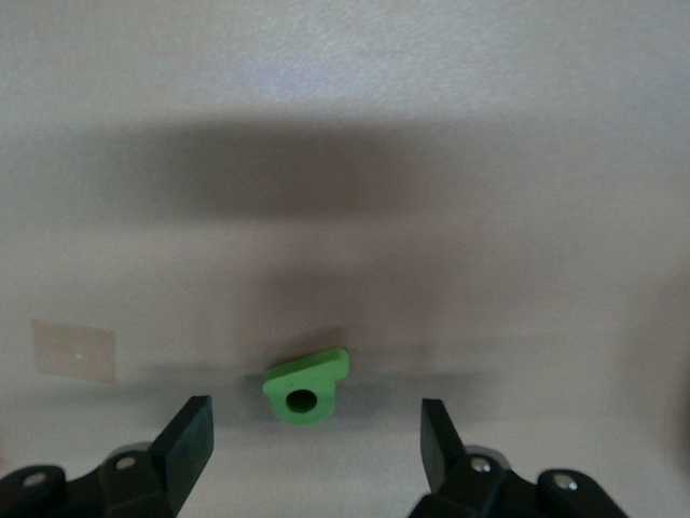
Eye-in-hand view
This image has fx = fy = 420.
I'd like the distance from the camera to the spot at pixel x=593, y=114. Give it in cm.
about 12.8 centimetres
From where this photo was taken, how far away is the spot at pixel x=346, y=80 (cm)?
about 12.4 centimetres
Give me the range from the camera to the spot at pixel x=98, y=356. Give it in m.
about 0.154 metres
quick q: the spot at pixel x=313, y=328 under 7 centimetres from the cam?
no
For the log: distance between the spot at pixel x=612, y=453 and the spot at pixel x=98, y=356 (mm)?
about 207 millimetres
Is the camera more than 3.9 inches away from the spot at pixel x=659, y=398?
yes
